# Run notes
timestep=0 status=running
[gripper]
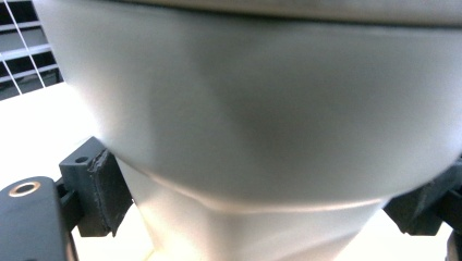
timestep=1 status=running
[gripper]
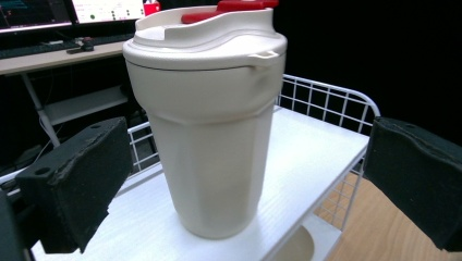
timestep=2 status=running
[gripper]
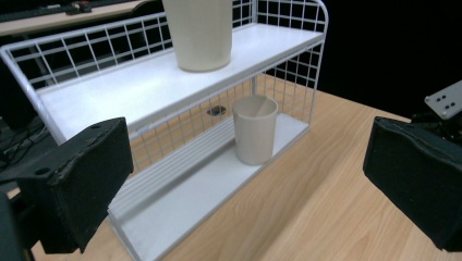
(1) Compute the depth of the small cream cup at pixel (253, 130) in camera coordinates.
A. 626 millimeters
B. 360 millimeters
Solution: B. 360 millimeters
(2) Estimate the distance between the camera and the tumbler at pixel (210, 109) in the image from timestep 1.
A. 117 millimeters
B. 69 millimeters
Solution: A. 117 millimeters
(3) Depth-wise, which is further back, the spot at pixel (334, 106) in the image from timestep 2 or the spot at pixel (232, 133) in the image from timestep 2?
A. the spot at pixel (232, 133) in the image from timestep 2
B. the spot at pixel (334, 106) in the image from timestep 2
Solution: B. the spot at pixel (334, 106) in the image from timestep 2
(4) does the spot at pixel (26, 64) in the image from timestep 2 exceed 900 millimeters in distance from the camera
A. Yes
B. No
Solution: A. Yes
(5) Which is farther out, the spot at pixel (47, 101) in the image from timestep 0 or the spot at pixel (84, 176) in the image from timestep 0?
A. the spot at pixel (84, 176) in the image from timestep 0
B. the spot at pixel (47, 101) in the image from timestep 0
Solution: B. the spot at pixel (47, 101) in the image from timestep 0
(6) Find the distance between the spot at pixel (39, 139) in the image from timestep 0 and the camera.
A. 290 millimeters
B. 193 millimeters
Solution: A. 290 millimeters
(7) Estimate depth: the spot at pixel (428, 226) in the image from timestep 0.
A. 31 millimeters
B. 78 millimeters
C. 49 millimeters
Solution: B. 78 millimeters
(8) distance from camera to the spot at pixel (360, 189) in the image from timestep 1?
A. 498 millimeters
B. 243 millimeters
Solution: A. 498 millimeters
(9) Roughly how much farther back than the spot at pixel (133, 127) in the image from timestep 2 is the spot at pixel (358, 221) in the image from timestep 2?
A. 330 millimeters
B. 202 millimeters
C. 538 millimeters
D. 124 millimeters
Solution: D. 124 millimeters
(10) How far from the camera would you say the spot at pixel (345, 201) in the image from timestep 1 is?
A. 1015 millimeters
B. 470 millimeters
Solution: B. 470 millimeters
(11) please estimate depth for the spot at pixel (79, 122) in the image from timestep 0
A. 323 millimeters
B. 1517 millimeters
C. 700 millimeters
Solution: A. 323 millimeters
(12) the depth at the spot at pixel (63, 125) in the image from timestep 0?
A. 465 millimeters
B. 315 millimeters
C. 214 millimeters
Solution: B. 315 millimeters
